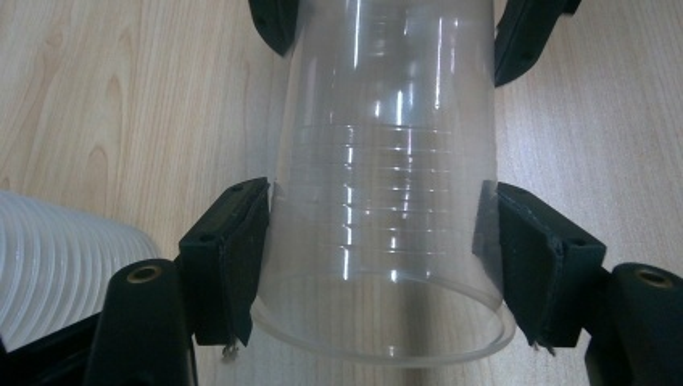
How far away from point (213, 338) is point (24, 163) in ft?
0.767

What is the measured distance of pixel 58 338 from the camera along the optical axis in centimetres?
6.2

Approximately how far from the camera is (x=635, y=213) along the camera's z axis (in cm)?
14.6

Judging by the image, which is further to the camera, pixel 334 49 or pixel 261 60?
pixel 261 60

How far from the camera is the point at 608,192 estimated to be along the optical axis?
15.1cm

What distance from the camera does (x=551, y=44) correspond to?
0.176 m

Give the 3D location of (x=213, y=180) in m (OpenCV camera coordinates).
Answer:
(-0.069, -0.007, 0.189)

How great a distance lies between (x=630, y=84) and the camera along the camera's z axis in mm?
163

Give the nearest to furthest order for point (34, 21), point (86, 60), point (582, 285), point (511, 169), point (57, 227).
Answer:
point (582, 285) < point (57, 227) < point (511, 169) < point (86, 60) < point (34, 21)

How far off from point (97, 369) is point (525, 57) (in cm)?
10.5

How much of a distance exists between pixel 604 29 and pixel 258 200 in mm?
193

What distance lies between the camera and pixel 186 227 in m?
0.184

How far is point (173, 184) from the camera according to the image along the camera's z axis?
194mm

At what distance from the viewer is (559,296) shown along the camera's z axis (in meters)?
0.069

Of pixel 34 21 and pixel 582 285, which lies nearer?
pixel 582 285

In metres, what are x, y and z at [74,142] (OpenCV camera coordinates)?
(-0.167, -0.032, 0.218)

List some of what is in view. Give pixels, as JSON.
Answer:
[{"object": "clear cup", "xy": [387, 161]}]

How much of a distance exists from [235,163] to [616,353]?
0.566ft
